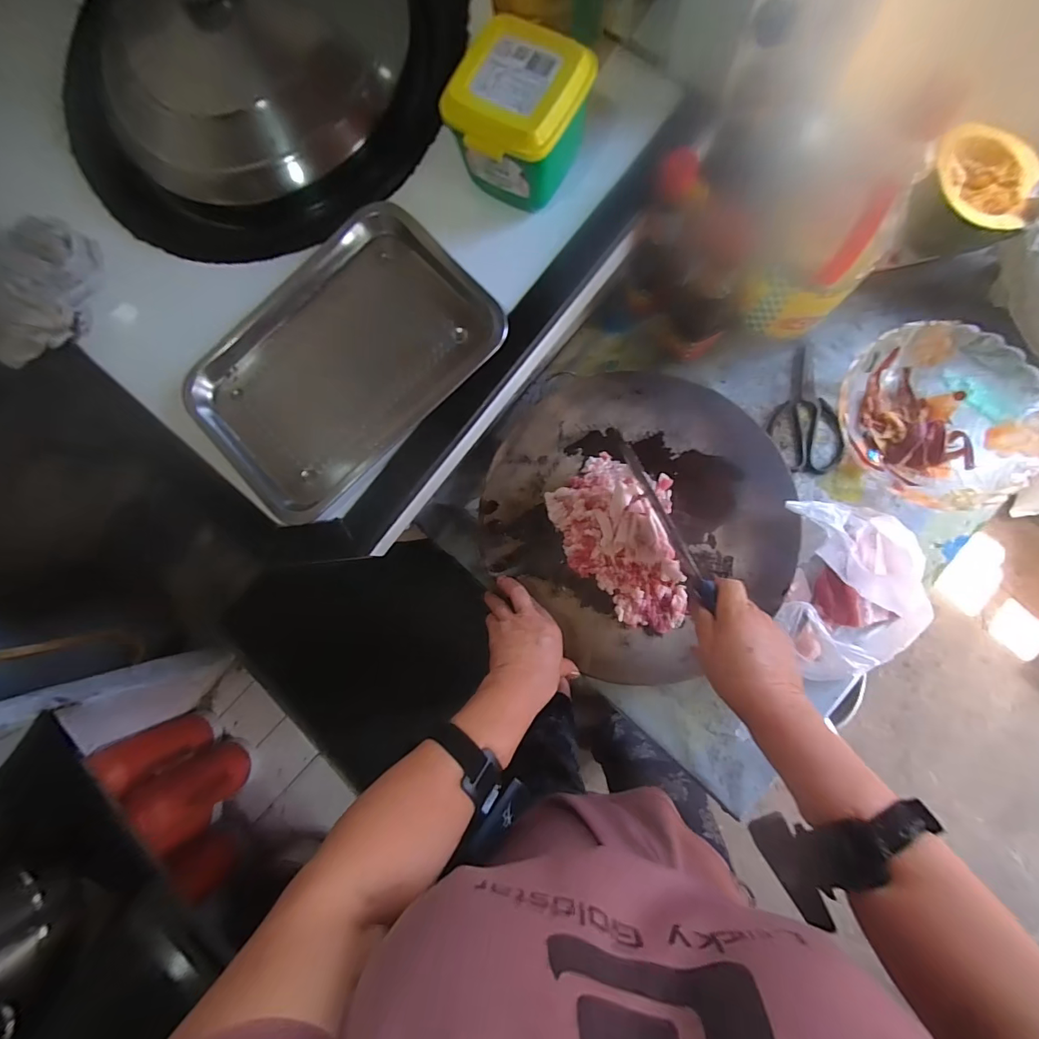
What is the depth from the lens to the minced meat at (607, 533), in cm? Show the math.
Edge pixels: (584, 463), (668, 632)
True size across the view ≈ 22.1 cm
Size in pixels = √((668 − 584)² + (632 − 463)²) = 189 px
Focal length ≈ 450 px
Depth = focal length × true size / size in pixels = 450 × 22.1 / 189 = 52.6 cm
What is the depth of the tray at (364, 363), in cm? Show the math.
Edge pixels: (452, 258), (238, 475)
True size across the view ≈ 33.0 cm
Size in pixels = √((452 − 238)² + (475 − 258)²) = 305 px
Depth = focal length × true size / size in pixels = 450 × 33.0 / 305 = 48.7 cm
